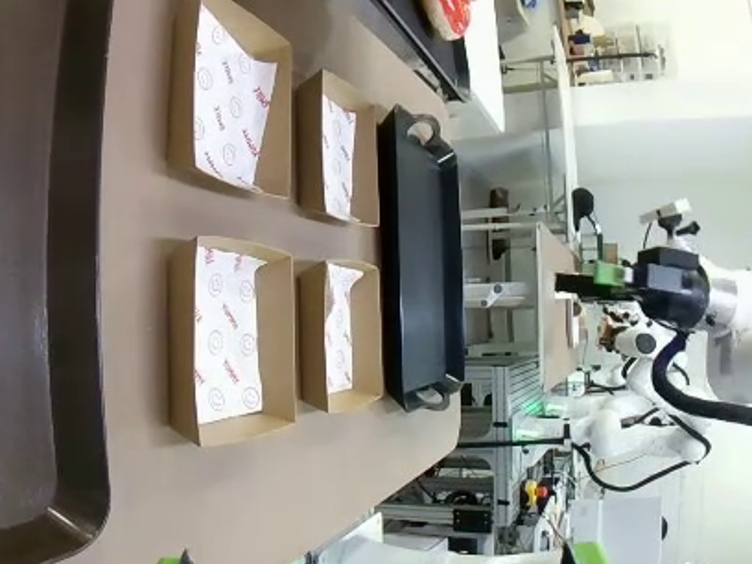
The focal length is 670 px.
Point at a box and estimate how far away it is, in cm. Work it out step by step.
Pixel: (273, 277)
Opposite edges: (233, 240), (233, 441)
Apparent size = 441 - 240 = 201 px
True size ≈ 15.7 cm
Distance = focal length * true size / apparent size = 670 * 15.7 / 201 = 52.3 cm
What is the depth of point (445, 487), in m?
2.617
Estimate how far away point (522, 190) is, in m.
4.546
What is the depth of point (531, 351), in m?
2.857
